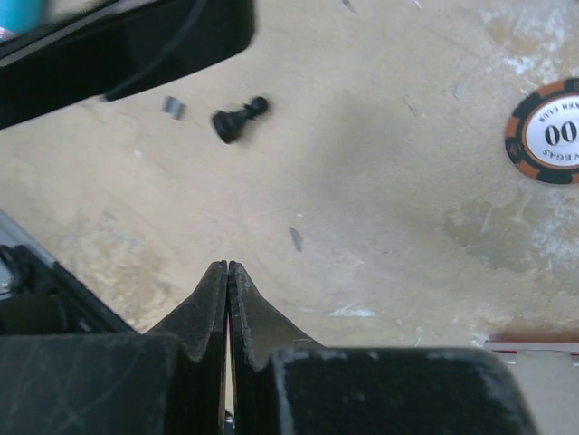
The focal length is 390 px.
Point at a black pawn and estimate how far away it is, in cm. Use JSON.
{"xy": [228, 121], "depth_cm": 22.9}
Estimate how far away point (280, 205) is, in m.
0.232
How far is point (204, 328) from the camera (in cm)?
8.4
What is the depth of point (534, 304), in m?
0.163
